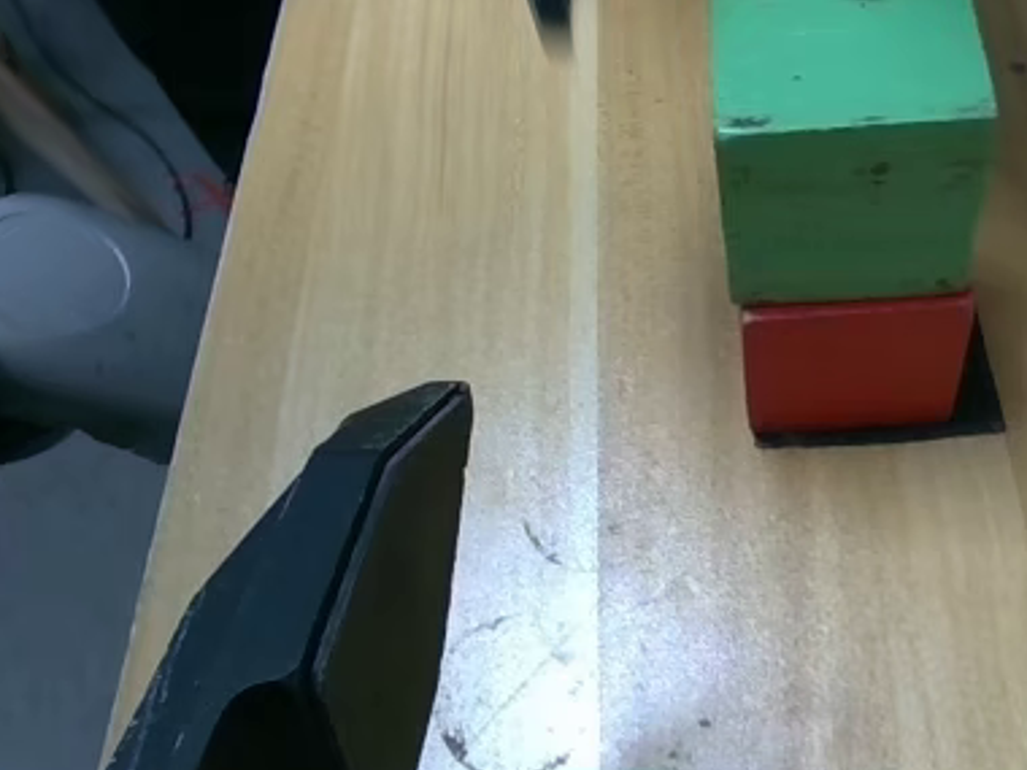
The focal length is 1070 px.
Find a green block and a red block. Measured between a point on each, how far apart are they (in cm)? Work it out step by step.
Green block: at (852, 87), depth: about 15.1 cm
Red block: at (833, 366), depth: about 19.2 cm
Offset in the image plane: about 3.9 cm
Depth offset = 19.2 - 15.1 = 4.1 cm
Straight-line distance = sqrt(offset in the image plane^2 + depth offset^2) = sqrt(3.9^2 + 4.1^2) = 5.7 cm
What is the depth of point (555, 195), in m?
0.251
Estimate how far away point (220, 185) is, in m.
1.358
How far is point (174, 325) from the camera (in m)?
0.440
